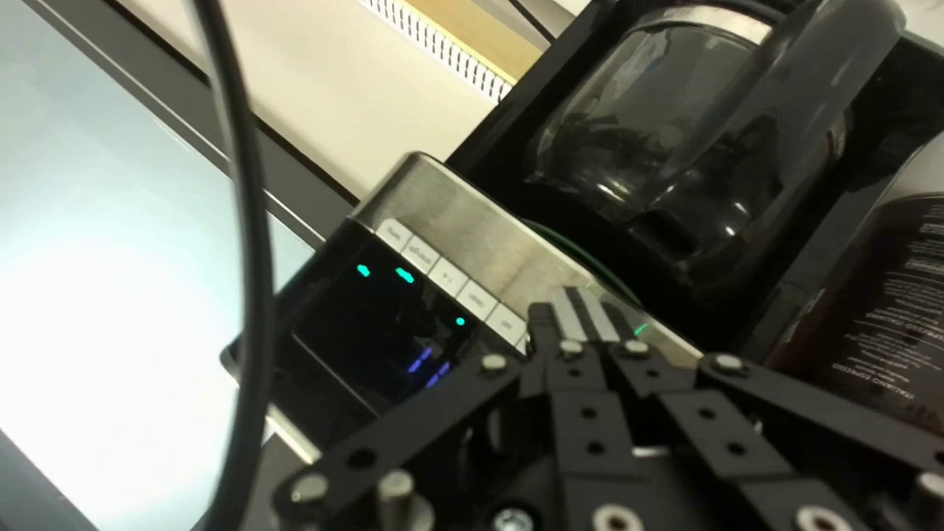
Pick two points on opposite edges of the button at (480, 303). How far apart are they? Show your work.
Real size: about 1.5 cm
Opposite edges: (462, 289), (491, 311)
Size in the image = sqrt((491 - 462)^2 + (311 - 289)^2) = 36 px
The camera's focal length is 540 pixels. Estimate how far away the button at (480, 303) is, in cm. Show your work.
Distance from the camera = focal length * real size / size in the image = 540 * 1.5 / 36 = 22.5 cm
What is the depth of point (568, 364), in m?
0.124
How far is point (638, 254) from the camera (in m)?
0.236
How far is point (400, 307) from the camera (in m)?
0.232
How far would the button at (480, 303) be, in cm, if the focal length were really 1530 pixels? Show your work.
Distance from the camera = focal length * real size / size in the image = 1530 * 1.5 / 36 = 63.8 cm
